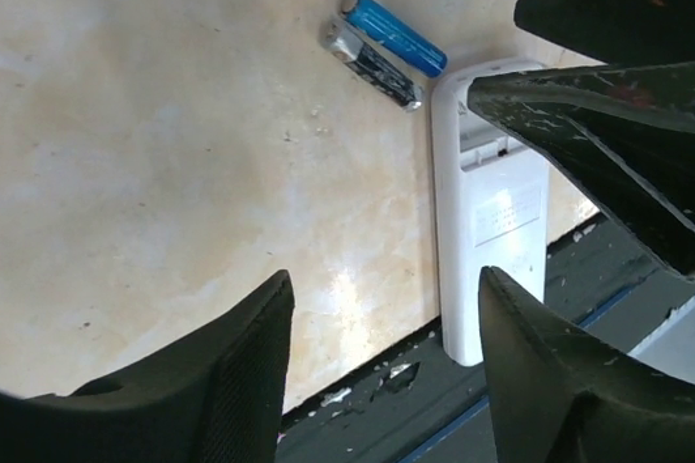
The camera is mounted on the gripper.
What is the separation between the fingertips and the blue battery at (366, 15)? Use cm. Approximately 8.4cm.
